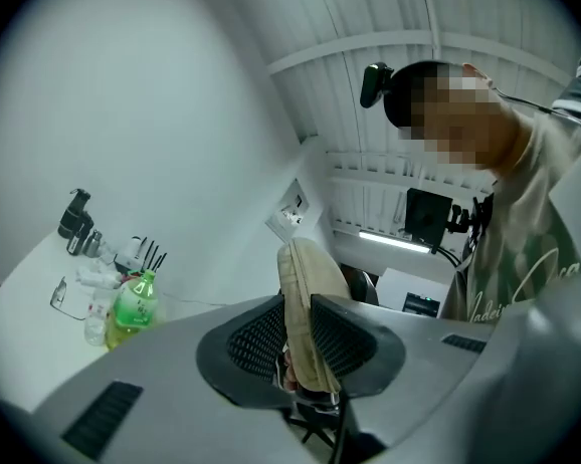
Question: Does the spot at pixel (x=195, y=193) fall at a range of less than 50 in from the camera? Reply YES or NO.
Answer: YES.

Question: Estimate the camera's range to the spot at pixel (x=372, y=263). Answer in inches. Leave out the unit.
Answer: 137.8

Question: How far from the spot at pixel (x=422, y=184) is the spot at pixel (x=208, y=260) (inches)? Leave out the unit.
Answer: 95.4

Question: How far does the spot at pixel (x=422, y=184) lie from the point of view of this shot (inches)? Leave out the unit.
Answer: 56.4

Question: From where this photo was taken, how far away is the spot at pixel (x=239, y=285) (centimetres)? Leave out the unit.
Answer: 129.4

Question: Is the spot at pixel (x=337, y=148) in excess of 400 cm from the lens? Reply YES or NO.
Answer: NO.

